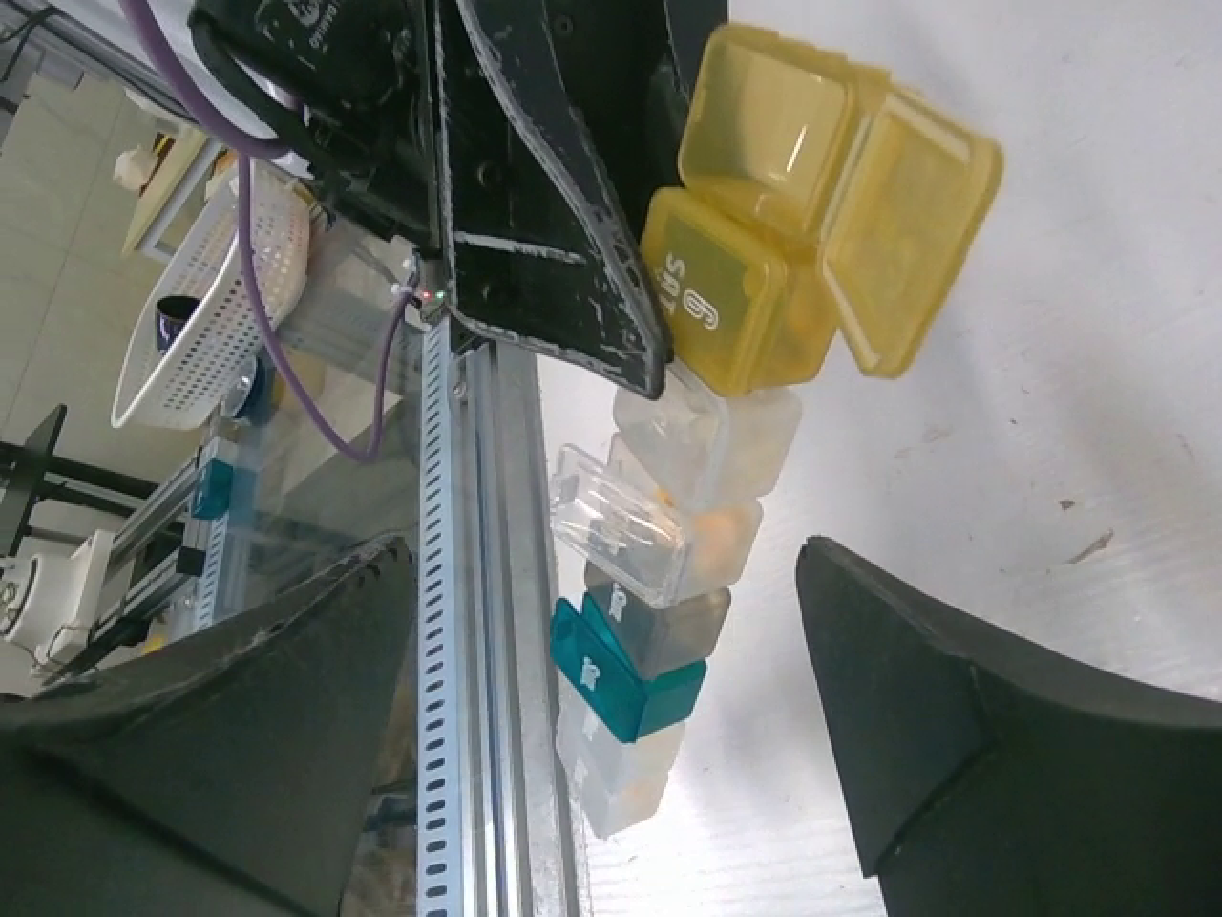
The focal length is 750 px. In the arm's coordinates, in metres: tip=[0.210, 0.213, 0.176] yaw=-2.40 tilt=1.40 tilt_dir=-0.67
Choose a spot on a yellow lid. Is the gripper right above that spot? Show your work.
Yellow lid: at (774, 106)
Going straight down, the gripper lands at: (686, 582)
Offset right in the image ≈ 0.059 m
Offset up in the image ≈ 0.059 m
Image right, in the arm's axes = (cos(yaw), sin(yaw)) = (cos(-2.40), sin(-2.40)) = (-0.737, -0.675)
Image up, in the arm's axes = (-sin(yaw), cos(yaw)) = (0.675, -0.737)
Move = offset right × image right + offset up × image up = 0.059 × (-0.737, -0.675) + 0.059 × (0.675, -0.737) = (-0.004, -0.083) m
Goal = tip + move = (0.210, 0.213) + (-0.004, -0.083) = (0.206, 0.130) m
Length of the move = √((-0.004)² + (-0.083)²) = 0.083 m
Lined up (within 0.02 m)? 0.083 ≥ 0.02, so no
